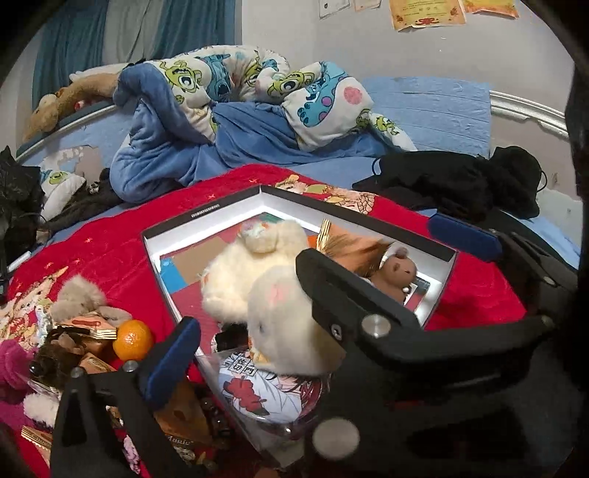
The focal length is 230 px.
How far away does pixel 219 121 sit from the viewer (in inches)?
27.35

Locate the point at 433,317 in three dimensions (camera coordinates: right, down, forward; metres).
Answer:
(0.112, 0.053, 0.152)

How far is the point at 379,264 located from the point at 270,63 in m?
1.11

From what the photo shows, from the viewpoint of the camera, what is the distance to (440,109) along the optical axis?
23.94 inches

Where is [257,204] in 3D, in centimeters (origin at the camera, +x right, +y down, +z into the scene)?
(-6.1, -7.7, 35.8)

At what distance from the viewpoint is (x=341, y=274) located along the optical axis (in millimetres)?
74

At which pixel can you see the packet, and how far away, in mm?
(350, 246), 165 mm

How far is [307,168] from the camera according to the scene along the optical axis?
65.5 cm

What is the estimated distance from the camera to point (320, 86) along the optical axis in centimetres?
68.7

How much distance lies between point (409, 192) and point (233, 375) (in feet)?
1.44

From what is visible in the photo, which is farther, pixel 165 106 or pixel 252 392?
pixel 165 106

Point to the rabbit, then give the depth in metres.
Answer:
[258,291], 0.104 metres

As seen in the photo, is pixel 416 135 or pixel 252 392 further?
pixel 416 135

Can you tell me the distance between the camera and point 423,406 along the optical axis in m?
0.04

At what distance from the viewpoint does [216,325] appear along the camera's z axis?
164 millimetres

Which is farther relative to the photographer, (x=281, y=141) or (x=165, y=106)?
(x=281, y=141)

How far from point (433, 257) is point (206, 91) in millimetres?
883

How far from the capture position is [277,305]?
94mm

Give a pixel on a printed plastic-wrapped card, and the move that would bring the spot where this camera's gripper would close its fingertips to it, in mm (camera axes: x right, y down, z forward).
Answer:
[258, 390], offset (-17, 29, -42)

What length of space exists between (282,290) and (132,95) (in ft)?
2.99
